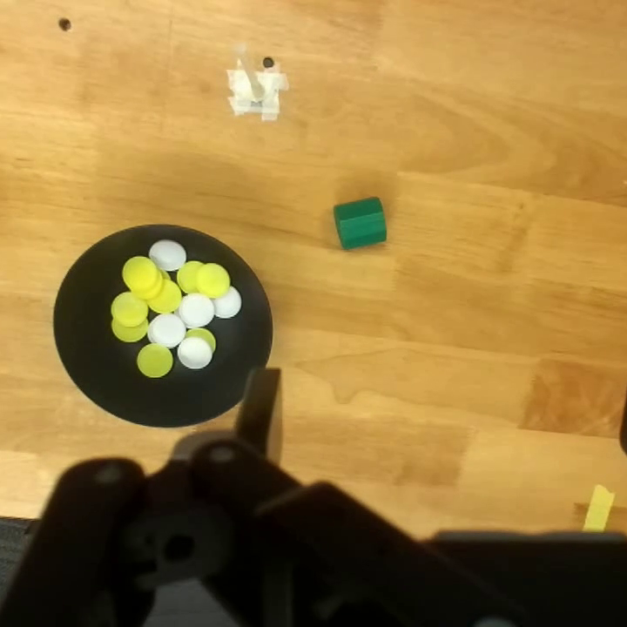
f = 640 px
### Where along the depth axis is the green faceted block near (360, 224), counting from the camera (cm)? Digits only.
52.3

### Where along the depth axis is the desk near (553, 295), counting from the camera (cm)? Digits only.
59.8

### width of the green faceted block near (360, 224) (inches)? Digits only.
1.6

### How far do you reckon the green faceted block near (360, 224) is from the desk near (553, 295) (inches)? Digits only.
8.1

